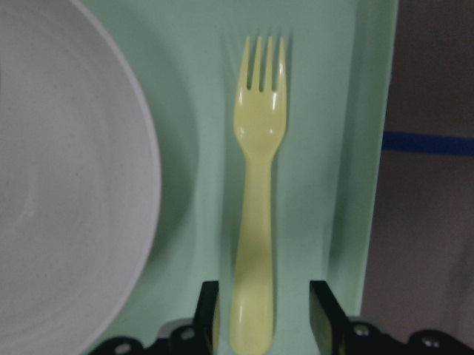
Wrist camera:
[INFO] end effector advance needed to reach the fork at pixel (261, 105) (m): 0.02
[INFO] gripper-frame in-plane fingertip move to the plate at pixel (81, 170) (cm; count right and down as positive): (-9, -6)
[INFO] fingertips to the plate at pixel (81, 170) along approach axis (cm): 1
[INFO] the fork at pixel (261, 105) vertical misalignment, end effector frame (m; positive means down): -0.09
